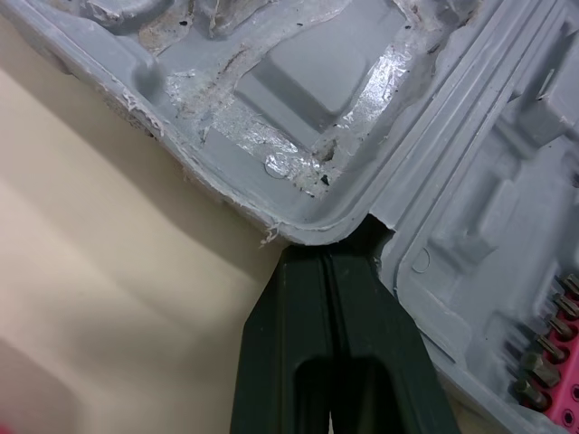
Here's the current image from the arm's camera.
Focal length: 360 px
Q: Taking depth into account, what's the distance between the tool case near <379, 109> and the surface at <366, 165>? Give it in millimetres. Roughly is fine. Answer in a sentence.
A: The 3D distance between the tool case near <379, 109> and the surface at <366, 165> comes to 28 mm.
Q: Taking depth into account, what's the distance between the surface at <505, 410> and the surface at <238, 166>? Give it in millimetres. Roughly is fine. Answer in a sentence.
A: The 3D distance between the surface at <505, 410> and the surface at <238, 166> comes to 93 mm.
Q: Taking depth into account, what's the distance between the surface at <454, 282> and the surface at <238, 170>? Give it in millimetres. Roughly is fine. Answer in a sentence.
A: The 3D distance between the surface at <454, 282> and the surface at <238, 170> comes to 72 mm.
